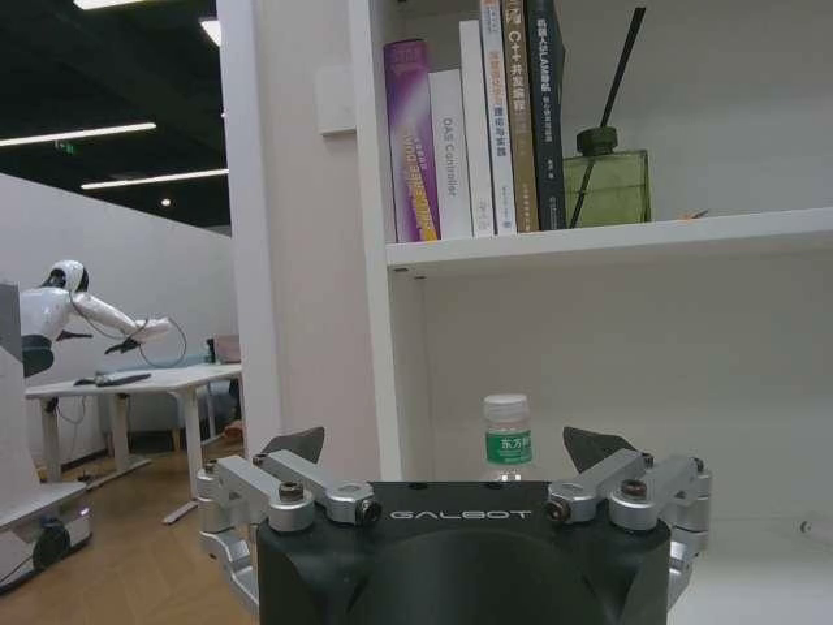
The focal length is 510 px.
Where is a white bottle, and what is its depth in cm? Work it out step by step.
Position in the image: (504, 410)
Edge pixels: (486, 438), (530, 438)
Size in pixels = 530 - 486 = 44 px
Physical size ≈ 3.9 cm
Depth = focal length × physical size / size in pixels = 510 × 3.9 / 44 = 45.2 cm
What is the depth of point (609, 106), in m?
0.540
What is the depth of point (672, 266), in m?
0.631
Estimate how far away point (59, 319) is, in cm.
239.9
